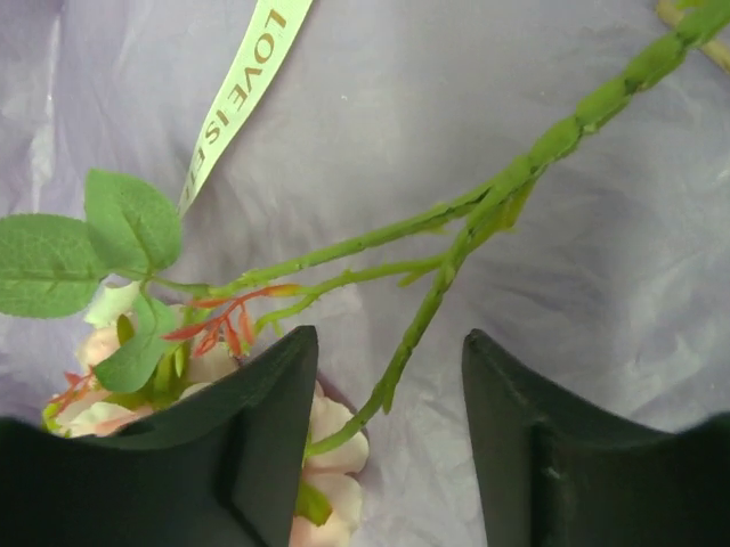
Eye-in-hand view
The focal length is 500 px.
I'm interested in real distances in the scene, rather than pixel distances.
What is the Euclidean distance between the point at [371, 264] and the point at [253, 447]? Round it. 10cm
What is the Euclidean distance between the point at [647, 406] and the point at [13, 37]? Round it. 30cm
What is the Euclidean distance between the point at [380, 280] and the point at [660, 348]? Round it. 9cm
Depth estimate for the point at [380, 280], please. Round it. 17cm
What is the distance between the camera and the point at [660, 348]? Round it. 12cm
